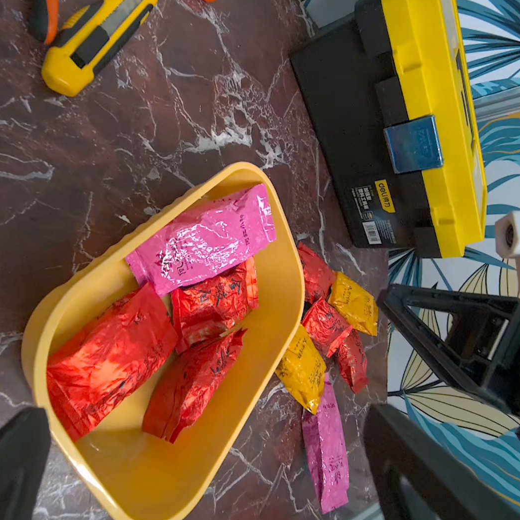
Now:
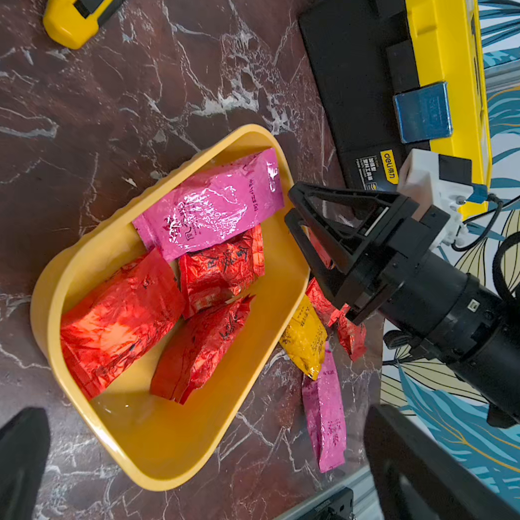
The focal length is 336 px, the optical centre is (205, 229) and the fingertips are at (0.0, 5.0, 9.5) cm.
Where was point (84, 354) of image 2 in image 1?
[73, 392]
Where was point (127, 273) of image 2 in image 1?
[118, 309]
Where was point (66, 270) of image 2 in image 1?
[56, 307]
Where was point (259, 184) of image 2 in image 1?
[250, 219]
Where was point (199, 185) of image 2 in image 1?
[190, 221]
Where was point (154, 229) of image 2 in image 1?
[146, 265]
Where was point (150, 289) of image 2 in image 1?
[142, 324]
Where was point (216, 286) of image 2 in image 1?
[209, 319]
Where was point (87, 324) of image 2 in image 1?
[77, 362]
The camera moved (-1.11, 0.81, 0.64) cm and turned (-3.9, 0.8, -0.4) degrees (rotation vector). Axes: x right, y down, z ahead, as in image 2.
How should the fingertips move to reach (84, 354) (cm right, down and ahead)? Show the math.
Match in image 1: (73, 392)
Lens distortion: small
With the camera's turn undone = (73, 392) rotated by (3.9, -0.8, 0.4) degrees = (71, 365)
Parallax in x = 71 - 84 = -13 px
Pixels from centre = 71 - 205 = -134 px
Depth = (focal length * move right - pixels from centre * move ahead) / parallax = (336 * (-1.11) - (-134) * 0.64) / (-13) = (-372.96 - (-85.76)) / (-13) = -287.2 / (-13) = 22.1 cm
Right of the camera ~ -8.0 cm
Down from the camera ~ 7.7 cm
Offset = (right, down, depth) - fingertips = (-8.0, 7.7, 22.1) - (0.0, 5.0, 9.5) = (-8.0, 2.7, 12.6) cm
Would the fingertips close on that exact spot? no
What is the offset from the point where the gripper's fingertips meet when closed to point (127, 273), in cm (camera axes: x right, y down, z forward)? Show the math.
Match in image 1: (118, 309)
Lens distortion: small
With the camera's turn undone = (118, 309) rotated by (3.9, -0.8, 0.4) degrees = (114, 285)
Parallax in x = 114 - 127 = -13 px
Pixels from centre = 114 - 205 = -91 px
Depth = (focal length * move right - pixels from centre * move ahead) / parallax = (336 * (-1.11) - (-91) * 0.64) / (-13) = (-372.96 - (-58.24)) / (-13) = -314.72 / (-13) = 24.2 cm
Right of the camera ~ -5.7 cm
Down from the camera ~ 3.0 cm
Offset = (right, down, depth) - fingertips = (-5.7, 3.0, 24.2) - (0.0, 5.0, 9.5) = (-5.7, -2.0, 14.7) cm
Would the fingertips close on that exact spot? no
